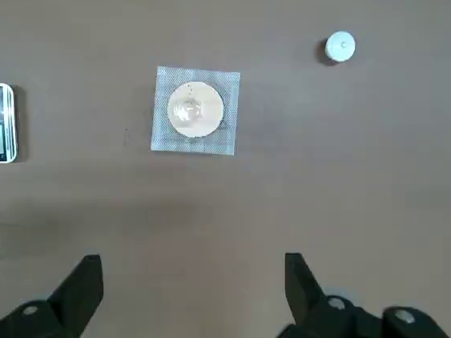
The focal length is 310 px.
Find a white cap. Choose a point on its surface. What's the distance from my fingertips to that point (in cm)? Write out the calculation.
Where the fingertips would meet: at (196, 255), depth ≈ 15.6 cm
White cap: at (341, 45), depth ≈ 54.4 cm
Ahead = object depth - fingertip depth = 54.4 - 15.6 = 38.8 cm
Right of the fingertips ≈ 23.5 cm
Down from the fingertips ≈ -23.4 cm
Distance = √(ahead² + right² + down²) = √(38.8² + 23.5² + (-23.4)²) = 51.0 cm
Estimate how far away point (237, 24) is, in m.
0.580
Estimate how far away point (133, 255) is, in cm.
61.3
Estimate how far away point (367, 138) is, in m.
0.595
